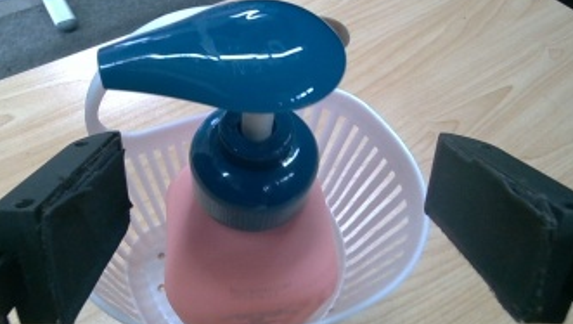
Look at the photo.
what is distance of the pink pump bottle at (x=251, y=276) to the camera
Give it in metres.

Approx. 0.122 m

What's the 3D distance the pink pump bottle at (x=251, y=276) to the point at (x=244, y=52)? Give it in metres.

Approx. 0.079 m

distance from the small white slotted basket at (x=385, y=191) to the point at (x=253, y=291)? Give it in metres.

Approx. 0.079 m

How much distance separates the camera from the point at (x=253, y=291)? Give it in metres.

Approx. 0.126 m

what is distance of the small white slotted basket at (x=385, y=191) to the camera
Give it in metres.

Approx. 0.173 m

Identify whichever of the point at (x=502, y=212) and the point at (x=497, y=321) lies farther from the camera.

The point at (x=497, y=321)

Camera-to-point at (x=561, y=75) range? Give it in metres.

Approx. 0.344 m

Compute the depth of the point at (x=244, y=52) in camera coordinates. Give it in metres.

Approx. 0.069 m

